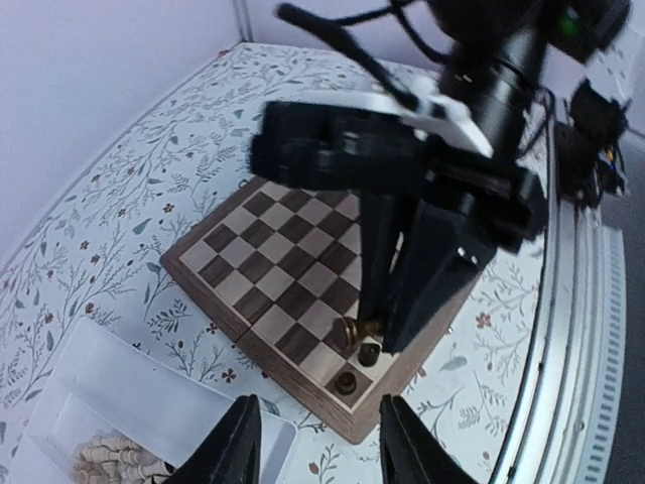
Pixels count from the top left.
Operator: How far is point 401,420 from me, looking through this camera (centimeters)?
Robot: The depth is 7.4 cm.
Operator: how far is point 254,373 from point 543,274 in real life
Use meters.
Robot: They're about 0.338 m apart.
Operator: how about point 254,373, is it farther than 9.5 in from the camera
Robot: Yes.
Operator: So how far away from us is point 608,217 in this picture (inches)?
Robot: Somewhere near 14.8 in.
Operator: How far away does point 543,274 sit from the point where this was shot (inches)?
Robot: Somewhere near 13.5 in.
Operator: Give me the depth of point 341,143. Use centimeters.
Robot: About 9.0 cm.
